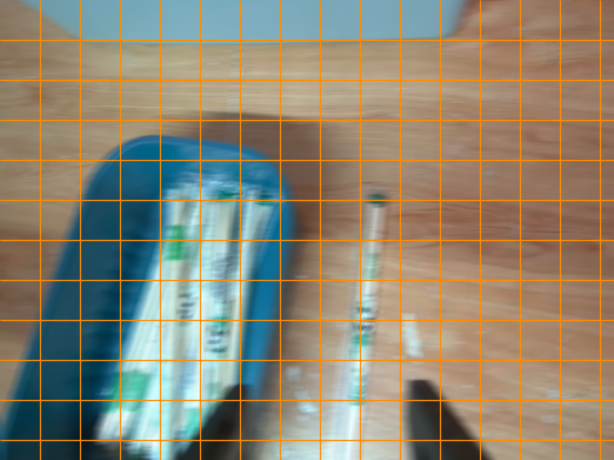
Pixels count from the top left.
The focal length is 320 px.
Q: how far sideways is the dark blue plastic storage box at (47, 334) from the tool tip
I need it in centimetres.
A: 20.1 cm left.
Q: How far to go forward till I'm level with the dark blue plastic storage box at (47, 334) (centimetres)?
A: Approx. 10.3 cm.
